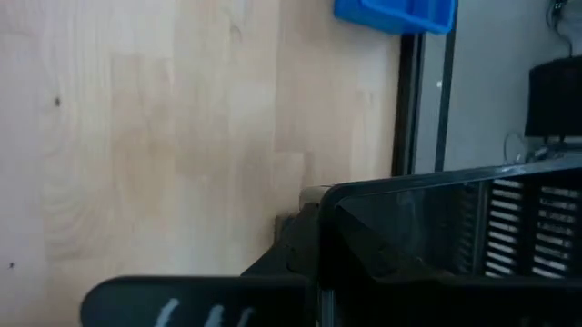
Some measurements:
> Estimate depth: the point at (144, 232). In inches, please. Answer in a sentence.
It's 9.9 inches away.
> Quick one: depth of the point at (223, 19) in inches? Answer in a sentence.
I'd estimate 10.2 inches.
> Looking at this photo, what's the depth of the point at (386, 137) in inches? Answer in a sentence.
It's roughly 13.9 inches from the lens.
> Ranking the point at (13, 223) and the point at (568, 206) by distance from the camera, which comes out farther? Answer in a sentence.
That would be the point at (13, 223).
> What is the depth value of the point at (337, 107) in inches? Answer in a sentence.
The point at (337, 107) sits about 12.6 inches away.
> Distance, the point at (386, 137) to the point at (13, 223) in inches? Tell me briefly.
roughly 14.0 inches
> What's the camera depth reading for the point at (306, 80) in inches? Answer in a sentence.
Its depth is about 11.8 inches.
